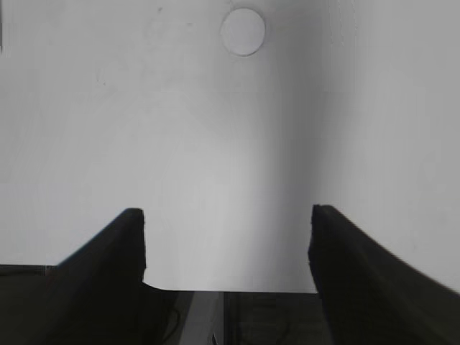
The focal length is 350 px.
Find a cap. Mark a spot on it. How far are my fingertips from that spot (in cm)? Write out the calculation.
Where the fingertips would meet: at (228, 233), depth ≈ 12.1 cm
Cap: at (244, 30), depth ≈ 31.6 cm
Forward = object depth − fingertip depth = 31.6 − 12.1 = 19.5 cm
Right of the fingertips ≈ 1.2 cm
Down from the fingertips ≈ -14.0 cm
Distance = √(forward² + right² + down²) = √(19.5² + 1.2² + (-14.0)²) = 24.0 cm
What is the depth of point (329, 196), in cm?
33.8
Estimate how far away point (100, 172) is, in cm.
34.8
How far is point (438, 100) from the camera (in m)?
0.316
